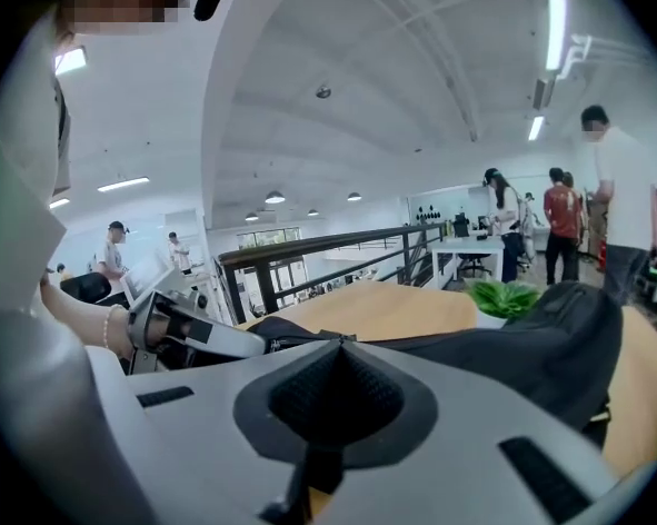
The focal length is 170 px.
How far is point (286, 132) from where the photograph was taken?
3.391 m

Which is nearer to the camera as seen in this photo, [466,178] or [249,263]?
[249,263]

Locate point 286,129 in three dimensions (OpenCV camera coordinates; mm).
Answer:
(-1023, -3073, 3262)

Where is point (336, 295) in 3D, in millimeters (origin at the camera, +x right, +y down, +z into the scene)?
(35, 151, 763)

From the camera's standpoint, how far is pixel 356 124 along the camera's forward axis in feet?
10.907

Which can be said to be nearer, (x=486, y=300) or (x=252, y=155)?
(x=486, y=300)

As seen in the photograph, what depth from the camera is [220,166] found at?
12.835ft

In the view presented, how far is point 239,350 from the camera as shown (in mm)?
136

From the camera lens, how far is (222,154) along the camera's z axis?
346.6cm

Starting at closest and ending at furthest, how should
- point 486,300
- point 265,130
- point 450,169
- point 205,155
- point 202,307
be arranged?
1. point 202,307
2. point 486,300
3. point 205,155
4. point 265,130
5. point 450,169

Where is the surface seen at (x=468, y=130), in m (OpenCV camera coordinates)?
(3.608, -3.493, 2.845)

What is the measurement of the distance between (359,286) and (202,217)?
5261mm

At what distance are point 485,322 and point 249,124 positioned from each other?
4.434 meters

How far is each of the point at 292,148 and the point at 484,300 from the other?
17.074 feet

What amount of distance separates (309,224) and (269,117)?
421.9 cm

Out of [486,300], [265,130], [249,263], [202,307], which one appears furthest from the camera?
[265,130]

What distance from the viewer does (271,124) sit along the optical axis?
2.971m

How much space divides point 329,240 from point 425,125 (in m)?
4.732

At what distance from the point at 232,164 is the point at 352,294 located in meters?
5.165

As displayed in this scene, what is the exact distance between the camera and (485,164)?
338.5 cm

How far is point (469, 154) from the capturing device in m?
3.640

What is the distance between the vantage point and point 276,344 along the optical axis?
0.153 meters
